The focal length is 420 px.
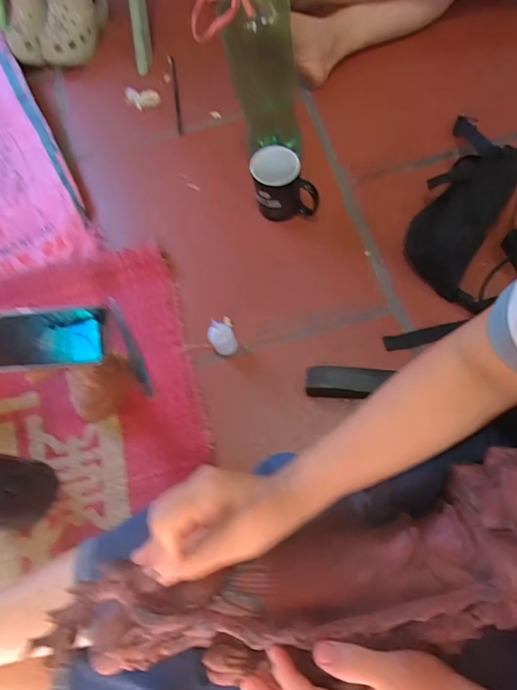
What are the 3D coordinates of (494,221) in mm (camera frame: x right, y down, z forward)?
(393, -203, 671)

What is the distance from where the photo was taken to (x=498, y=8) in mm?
835

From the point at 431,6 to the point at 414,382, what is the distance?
905mm

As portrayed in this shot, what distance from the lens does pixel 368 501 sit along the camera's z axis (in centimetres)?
38.7

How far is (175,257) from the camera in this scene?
75.4cm

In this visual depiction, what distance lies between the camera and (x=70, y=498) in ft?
2.06

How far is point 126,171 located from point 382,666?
898 millimetres

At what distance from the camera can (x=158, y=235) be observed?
30.77 inches

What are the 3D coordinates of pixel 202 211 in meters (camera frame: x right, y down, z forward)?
(-0.097, -0.242, 0.775)

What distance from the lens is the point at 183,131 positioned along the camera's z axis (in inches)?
35.00

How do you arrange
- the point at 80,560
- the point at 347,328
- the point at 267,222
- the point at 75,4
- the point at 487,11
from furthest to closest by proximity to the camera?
the point at 75,4
the point at 487,11
the point at 267,222
the point at 347,328
the point at 80,560

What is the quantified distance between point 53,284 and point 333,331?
0.49 metres

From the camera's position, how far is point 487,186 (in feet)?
2.23

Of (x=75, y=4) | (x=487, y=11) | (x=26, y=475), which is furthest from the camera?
(x=75, y=4)

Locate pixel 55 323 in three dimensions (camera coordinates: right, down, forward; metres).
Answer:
(-0.244, -0.025, 0.527)

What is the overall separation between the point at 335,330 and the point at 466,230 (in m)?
0.27

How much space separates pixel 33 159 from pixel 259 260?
0.51 m

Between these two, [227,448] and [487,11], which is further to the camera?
[487,11]

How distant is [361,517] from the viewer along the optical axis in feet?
1.25

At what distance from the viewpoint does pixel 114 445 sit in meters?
0.65

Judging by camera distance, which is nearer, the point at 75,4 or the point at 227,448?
the point at 227,448

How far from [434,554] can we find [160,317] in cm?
53.2

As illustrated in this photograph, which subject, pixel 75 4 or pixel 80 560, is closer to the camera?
pixel 80 560
